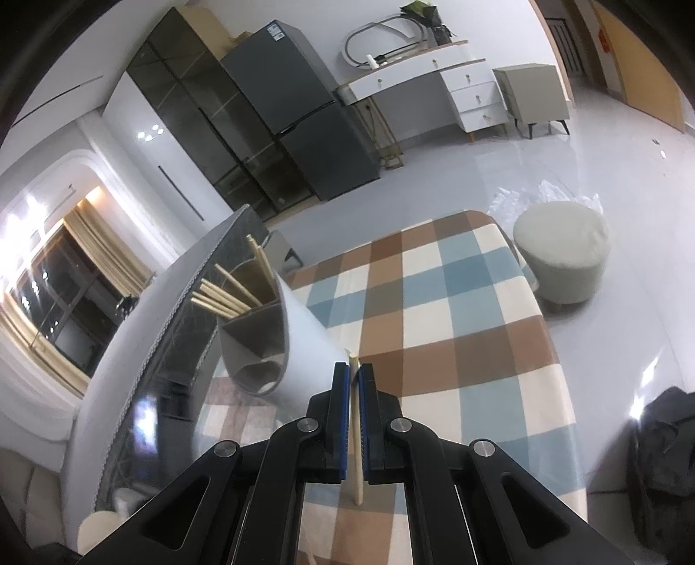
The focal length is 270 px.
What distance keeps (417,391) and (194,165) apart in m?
2.551

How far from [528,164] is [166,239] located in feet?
10.137

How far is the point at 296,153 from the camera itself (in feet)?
5.447

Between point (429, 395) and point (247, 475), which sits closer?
point (247, 475)

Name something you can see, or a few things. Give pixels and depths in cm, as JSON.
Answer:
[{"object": "checked counter", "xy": [457, 313], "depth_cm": 31.6}]

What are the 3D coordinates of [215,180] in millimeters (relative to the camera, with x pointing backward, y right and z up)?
(-1978, -1233, 1080)

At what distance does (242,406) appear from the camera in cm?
39.9

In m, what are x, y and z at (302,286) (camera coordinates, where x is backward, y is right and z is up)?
(-0.548, -0.108, 0.032)

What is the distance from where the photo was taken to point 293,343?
9.08 inches

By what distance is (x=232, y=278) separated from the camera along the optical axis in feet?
0.905

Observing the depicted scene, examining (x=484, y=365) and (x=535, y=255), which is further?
(x=535, y=255)

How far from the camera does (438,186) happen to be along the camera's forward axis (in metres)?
1.314

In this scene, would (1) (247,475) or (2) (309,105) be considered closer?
(1) (247,475)

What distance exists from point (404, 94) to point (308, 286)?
2.069 metres

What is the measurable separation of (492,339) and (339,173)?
1.812 m

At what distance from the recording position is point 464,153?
4.728 ft

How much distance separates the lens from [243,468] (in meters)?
0.064

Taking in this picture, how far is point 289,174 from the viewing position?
1.935 metres
